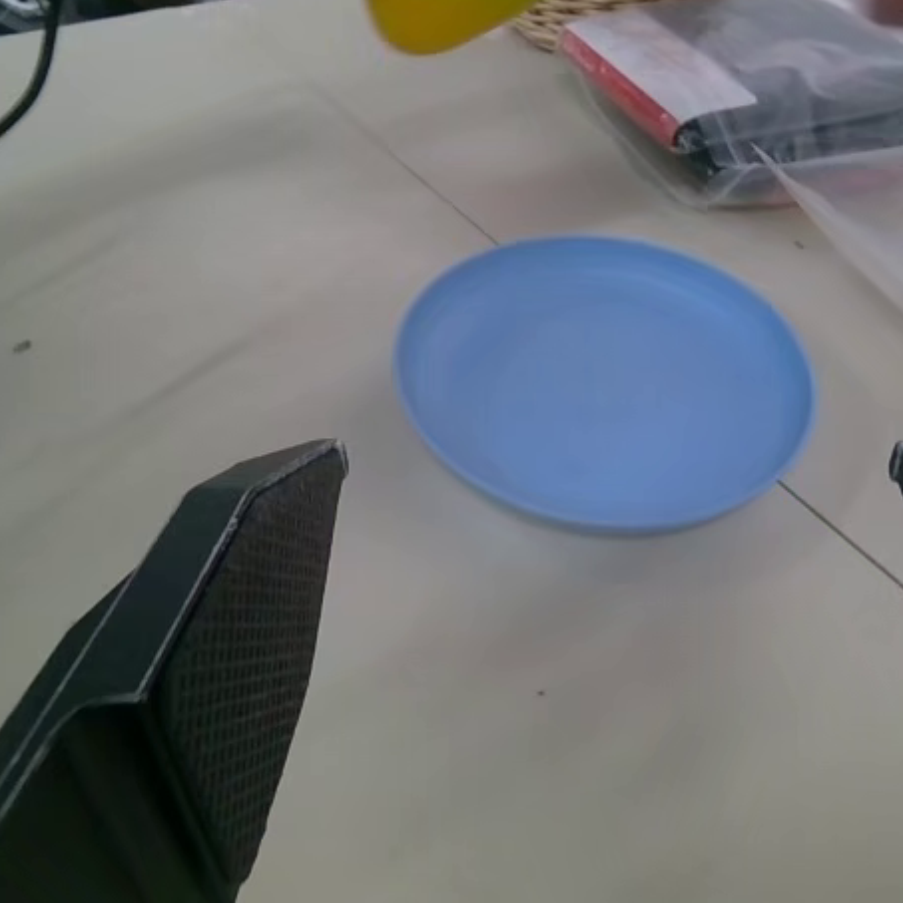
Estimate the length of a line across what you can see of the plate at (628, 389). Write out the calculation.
Actual size ~ 19.0 cm
Opposite edges: (398, 338), (809, 429)
Size in the image = sqrt((809 - 398)**2 + (429 - 338)**2) = 421 px
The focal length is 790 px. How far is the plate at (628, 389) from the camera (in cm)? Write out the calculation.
Distance from the camera = focal length * actual size / size in the image = 790 * 19.0 / 421 = 35.7 cm
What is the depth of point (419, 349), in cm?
38.0
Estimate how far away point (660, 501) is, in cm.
32.3
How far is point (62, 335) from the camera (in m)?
0.39
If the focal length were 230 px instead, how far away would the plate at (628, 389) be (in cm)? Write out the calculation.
Distance from the camera = focal length * actual size / size in the image = 230 * 19.0 / 421 = 10.4 cm
